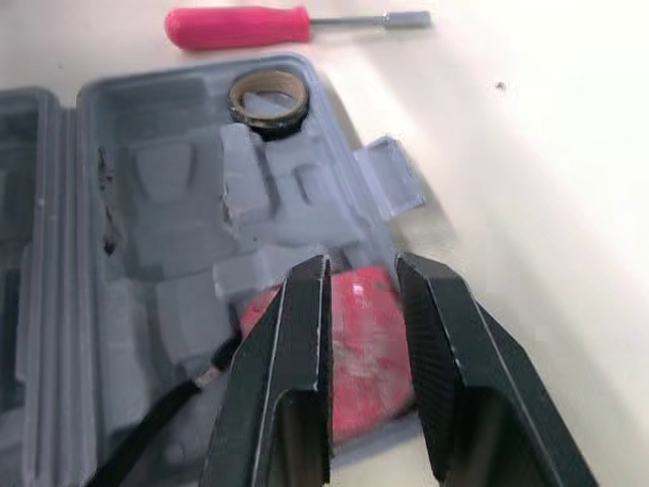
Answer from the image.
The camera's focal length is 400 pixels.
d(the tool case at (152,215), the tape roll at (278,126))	7.4 cm.
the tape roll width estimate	4.0 cm.
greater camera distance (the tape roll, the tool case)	The tape roll.
